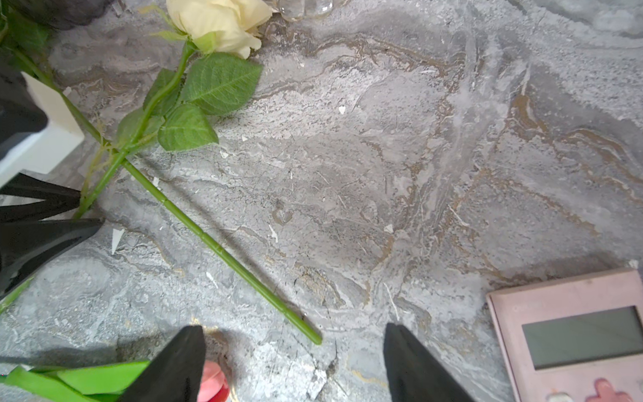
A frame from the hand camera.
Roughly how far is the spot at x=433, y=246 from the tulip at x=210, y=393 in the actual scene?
16.4 cm
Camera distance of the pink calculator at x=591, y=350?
17.7 cm
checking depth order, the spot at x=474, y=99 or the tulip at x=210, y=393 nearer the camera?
the tulip at x=210, y=393
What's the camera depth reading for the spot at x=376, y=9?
21.5 cm
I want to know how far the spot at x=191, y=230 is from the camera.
19.5 cm
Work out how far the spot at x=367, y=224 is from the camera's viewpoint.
20.3 cm
